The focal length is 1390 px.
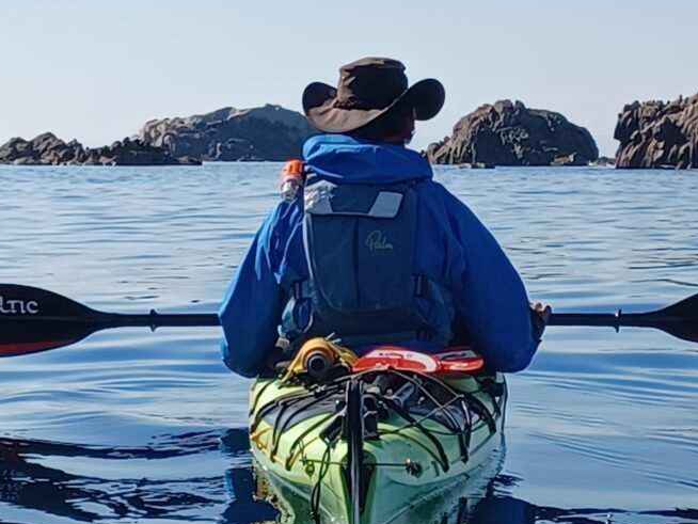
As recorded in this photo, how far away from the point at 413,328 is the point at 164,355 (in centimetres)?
551

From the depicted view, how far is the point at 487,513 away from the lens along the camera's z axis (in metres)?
6.23

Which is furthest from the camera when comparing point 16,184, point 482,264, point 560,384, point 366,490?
point 16,184

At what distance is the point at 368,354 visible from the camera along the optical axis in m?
6.04

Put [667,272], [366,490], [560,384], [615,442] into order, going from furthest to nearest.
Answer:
[667,272]
[560,384]
[615,442]
[366,490]

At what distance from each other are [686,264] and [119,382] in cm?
981

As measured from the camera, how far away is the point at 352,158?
6246 mm

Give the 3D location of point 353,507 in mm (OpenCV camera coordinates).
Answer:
(18, 895, 5080)

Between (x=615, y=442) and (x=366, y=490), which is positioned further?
(x=615, y=442)

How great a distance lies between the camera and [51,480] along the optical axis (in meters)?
7.18

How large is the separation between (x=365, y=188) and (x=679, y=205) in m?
30.6

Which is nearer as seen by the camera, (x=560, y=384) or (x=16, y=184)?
(x=560, y=384)

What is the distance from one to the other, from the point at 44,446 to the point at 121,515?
72.6 inches

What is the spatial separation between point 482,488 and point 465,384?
0.50 metres

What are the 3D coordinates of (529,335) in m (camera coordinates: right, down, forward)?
(0.86, 0.35, 6.61)

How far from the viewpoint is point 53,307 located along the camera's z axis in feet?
28.2

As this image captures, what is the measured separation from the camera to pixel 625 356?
1130 cm

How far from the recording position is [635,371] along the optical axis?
10.6 meters

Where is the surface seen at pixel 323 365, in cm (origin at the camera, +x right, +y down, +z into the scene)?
(-11, 44, 586)

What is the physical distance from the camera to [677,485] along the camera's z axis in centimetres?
707

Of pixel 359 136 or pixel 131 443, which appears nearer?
pixel 359 136

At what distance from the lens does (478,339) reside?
21.7ft

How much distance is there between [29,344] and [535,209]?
25065mm
